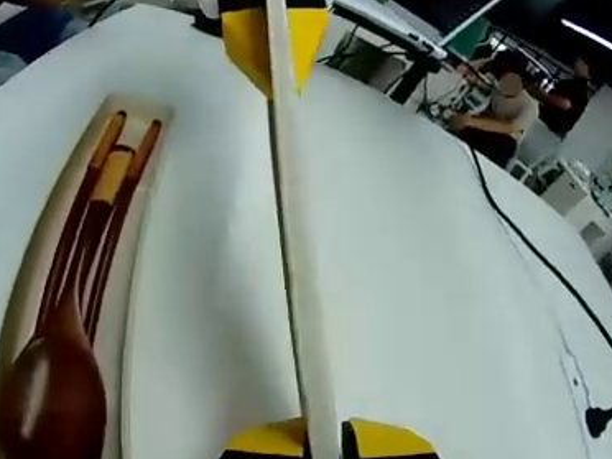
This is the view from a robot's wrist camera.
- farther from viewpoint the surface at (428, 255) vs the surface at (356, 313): The surface at (428, 255).
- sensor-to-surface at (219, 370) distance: 137 mm.
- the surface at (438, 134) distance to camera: 555 mm.
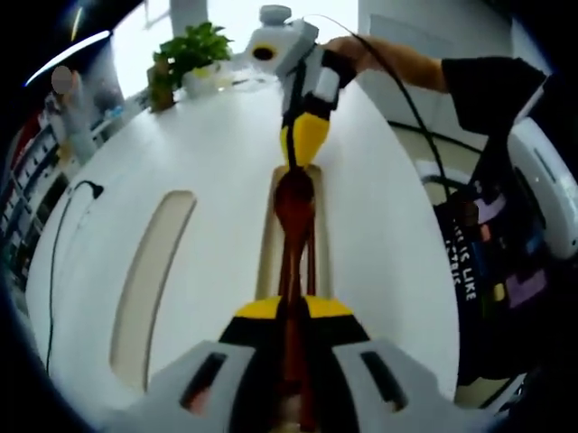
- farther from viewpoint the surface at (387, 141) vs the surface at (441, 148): The surface at (441, 148).
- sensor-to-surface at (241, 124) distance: 336 mm.
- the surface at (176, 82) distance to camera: 555 mm.
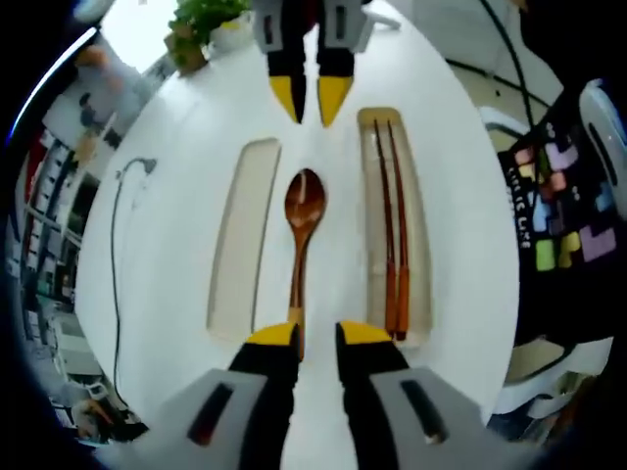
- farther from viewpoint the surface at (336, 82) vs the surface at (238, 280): The surface at (238, 280).
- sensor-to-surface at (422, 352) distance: 135 mm.
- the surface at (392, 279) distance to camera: 156 mm.
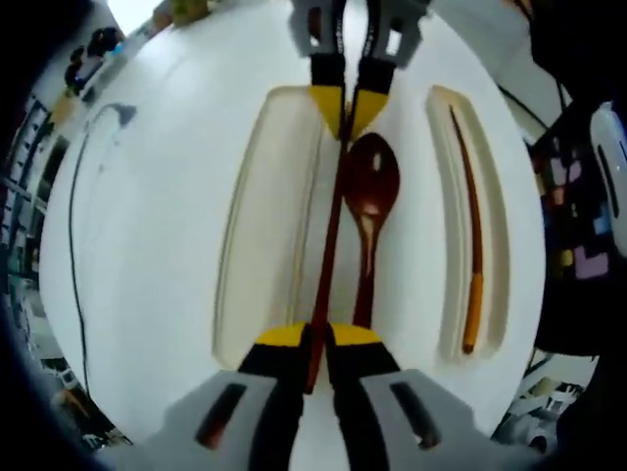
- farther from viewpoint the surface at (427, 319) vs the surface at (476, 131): The surface at (476, 131).
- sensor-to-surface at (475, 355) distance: 109 mm.
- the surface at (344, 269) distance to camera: 128 mm.
